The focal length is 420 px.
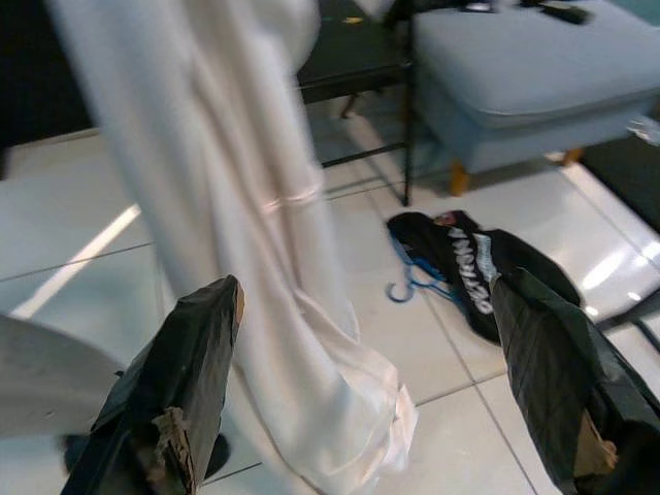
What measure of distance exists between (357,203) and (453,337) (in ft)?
1.323

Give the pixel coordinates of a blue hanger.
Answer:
[407, 283]

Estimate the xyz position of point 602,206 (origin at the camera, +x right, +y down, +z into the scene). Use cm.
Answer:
(67.9, -7.9, 102.8)

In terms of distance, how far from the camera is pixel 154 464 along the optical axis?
0.063 meters

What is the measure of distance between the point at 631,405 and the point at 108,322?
0.987 m

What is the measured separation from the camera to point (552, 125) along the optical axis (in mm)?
863

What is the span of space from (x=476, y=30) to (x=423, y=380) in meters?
0.747

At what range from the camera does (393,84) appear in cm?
84.7

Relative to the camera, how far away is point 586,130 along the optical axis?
916mm

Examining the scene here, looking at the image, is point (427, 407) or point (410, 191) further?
point (410, 191)

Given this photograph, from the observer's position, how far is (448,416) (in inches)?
29.37

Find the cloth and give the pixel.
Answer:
[258, 207]

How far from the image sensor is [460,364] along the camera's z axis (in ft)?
2.635

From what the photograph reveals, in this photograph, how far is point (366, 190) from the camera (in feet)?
3.546

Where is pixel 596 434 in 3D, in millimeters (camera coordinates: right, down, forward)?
(43, 32, 66)

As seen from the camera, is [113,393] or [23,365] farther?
[23,365]

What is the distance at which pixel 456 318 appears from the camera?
86.1 centimetres

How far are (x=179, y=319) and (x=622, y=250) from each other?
1.112 metres

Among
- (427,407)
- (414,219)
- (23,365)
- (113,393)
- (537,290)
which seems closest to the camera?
(113,393)
